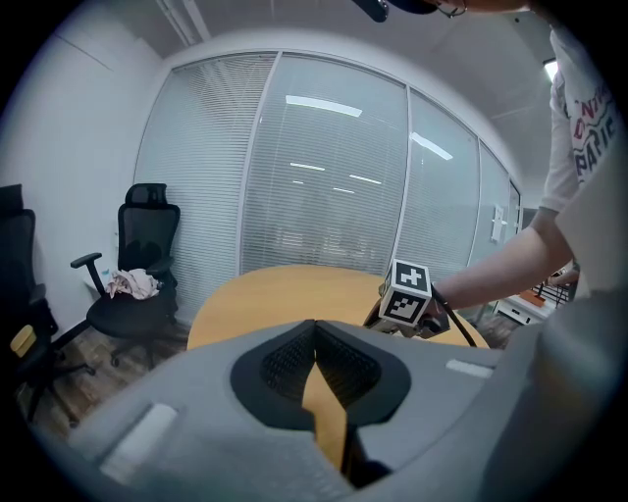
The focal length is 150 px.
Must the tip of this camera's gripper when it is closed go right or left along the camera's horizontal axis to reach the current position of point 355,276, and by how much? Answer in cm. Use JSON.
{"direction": "right", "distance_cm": 24.4}

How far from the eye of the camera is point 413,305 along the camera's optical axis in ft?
0.64

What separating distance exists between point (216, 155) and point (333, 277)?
110.8 cm

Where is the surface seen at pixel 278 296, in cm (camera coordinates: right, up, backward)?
(-12.5, -17.2, -49.9)

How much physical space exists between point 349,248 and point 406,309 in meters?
0.84

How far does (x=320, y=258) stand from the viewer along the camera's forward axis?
1019mm

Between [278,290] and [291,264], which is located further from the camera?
[291,264]

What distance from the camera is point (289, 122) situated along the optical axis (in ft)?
2.68

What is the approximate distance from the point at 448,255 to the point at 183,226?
2288 millimetres

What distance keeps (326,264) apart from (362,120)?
1.10 m

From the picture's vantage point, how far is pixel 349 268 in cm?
105.4

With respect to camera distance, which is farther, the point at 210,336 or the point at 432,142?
the point at 432,142

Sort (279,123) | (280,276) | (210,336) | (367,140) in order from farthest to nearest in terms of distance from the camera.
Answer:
(367,140) → (279,123) → (280,276) → (210,336)

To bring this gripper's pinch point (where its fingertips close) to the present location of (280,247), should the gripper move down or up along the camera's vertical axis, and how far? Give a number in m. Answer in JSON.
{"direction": "up", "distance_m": 0.055}

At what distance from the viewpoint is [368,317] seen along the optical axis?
1.092 ft

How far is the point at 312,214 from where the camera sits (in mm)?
956

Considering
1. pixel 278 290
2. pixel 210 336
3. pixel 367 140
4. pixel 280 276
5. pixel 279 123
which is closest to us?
pixel 210 336

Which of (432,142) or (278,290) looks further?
(432,142)

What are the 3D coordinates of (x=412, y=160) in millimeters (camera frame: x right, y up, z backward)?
(769, 684, -927)

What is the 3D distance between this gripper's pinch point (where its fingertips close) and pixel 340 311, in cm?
39.6

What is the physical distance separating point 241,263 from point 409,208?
130.5 cm

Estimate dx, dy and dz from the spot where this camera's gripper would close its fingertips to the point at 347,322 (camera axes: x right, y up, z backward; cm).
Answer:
(9.4, -16.9, -29.9)

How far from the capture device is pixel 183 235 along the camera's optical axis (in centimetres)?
88.9

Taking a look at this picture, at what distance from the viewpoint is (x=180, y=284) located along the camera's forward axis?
957 mm

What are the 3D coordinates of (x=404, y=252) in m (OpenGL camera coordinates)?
(0.719, -0.037, -1.064)

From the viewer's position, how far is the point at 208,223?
2.941 ft

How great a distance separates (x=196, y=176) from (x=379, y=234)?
1.38 meters
